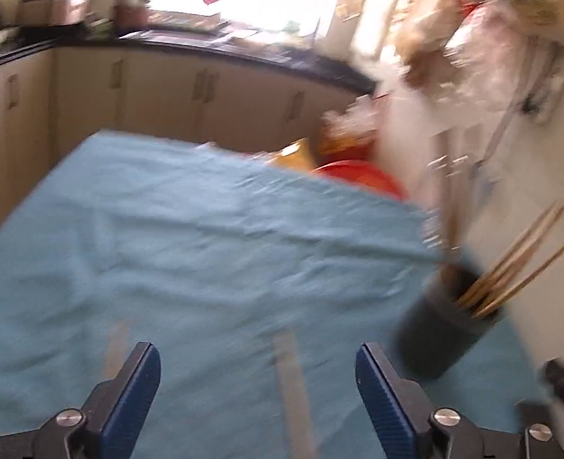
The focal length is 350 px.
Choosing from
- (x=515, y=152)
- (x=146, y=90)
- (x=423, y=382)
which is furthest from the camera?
(x=146, y=90)

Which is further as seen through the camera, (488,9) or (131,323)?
(488,9)

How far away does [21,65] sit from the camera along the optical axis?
36.40 inches

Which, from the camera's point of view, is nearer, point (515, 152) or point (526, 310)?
point (526, 310)

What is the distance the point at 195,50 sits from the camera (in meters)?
1.254

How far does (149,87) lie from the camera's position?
4.326 feet

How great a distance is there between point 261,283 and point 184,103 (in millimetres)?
1252

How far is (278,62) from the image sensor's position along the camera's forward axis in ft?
4.364

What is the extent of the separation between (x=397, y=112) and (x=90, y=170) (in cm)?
108.1

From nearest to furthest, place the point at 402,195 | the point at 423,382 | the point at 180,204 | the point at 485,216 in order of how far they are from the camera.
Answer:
the point at 423,382, the point at 180,204, the point at 485,216, the point at 402,195

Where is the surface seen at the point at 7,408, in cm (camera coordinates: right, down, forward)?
(-19.3, 12.2, 16.1)

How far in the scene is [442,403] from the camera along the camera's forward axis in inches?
11.29

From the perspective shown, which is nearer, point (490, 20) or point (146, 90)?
point (490, 20)

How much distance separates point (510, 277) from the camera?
0.280 m

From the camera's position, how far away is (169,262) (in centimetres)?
33.9

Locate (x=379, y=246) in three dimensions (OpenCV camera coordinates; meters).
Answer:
(0.140, 0.023, 0.480)

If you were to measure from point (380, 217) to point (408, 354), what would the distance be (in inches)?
11.86

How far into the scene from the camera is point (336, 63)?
174.2cm

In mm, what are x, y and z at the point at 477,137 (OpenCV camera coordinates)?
(490, -236, 744)

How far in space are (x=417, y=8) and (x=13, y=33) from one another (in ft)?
5.419

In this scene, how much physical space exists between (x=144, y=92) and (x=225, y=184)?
43.47 inches

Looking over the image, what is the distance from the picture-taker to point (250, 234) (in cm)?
41.7

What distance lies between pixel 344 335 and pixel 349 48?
5.948 feet
